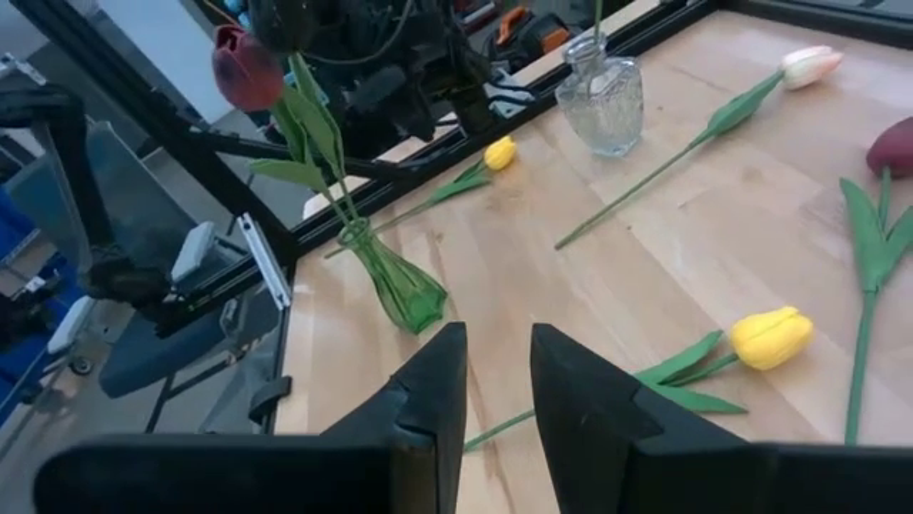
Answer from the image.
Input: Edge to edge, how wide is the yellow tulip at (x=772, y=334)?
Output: About 1.2 inches
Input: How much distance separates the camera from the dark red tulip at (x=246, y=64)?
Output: About 10.3 inches
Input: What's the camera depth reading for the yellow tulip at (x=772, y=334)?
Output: About 11.0 inches
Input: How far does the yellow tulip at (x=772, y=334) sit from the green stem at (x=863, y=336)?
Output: About 2.3 inches
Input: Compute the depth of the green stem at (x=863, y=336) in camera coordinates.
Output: About 11.1 inches
